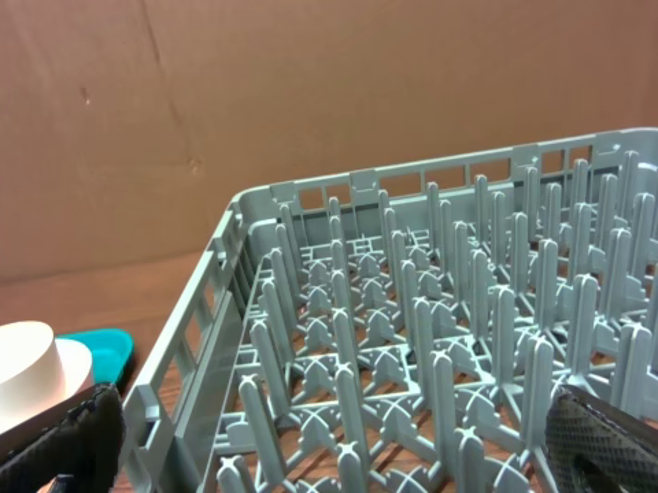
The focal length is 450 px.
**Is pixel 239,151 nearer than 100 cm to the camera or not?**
Yes.

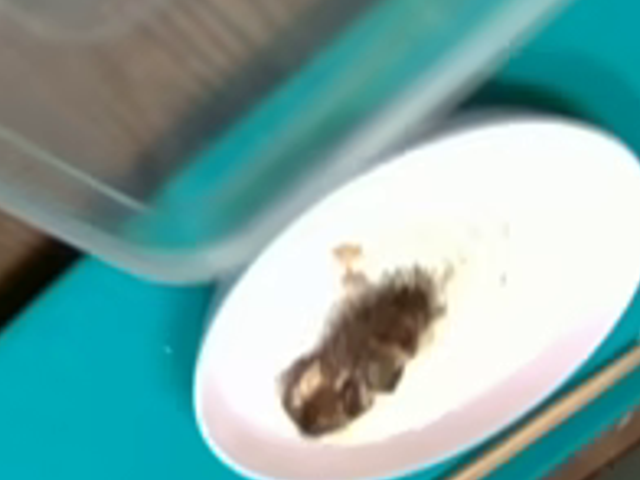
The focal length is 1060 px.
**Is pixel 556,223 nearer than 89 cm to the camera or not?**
Yes.

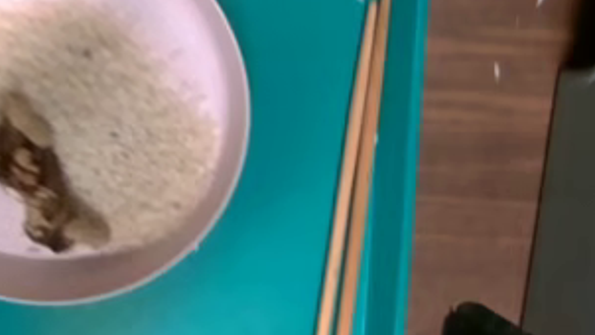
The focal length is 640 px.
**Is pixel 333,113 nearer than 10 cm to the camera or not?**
No.

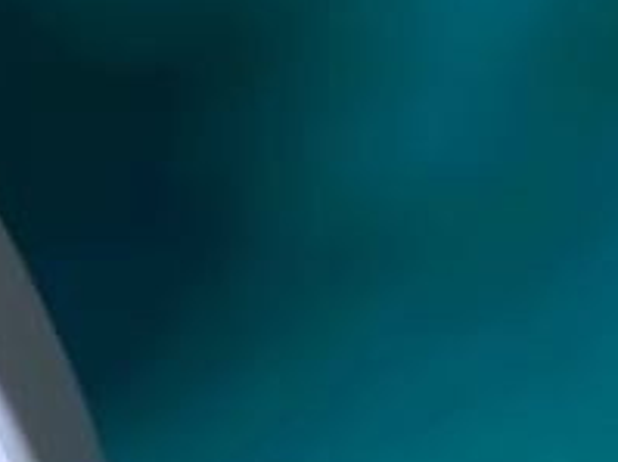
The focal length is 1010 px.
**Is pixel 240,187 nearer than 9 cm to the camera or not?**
No.

